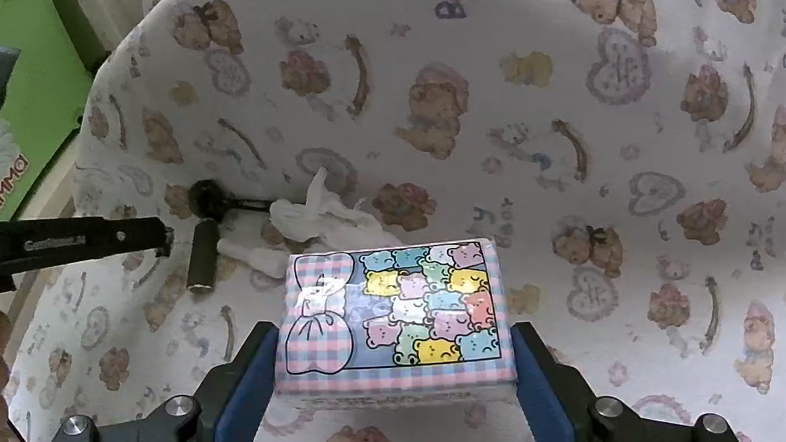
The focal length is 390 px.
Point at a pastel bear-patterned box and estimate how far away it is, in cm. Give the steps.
Location: (403, 326)
Opposite edges: (281, 336), (505, 316)
Span in the image = √((505 - 281)² + (336 - 316)²) = 225 px
Physical span ≈ 6.8 cm
Distance from the camera = focal length × physical span / span in the image = 390 × 6.8 / 225 = 11.8 cm
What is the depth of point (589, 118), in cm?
13.7
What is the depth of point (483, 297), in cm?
11.6
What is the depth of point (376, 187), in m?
0.205
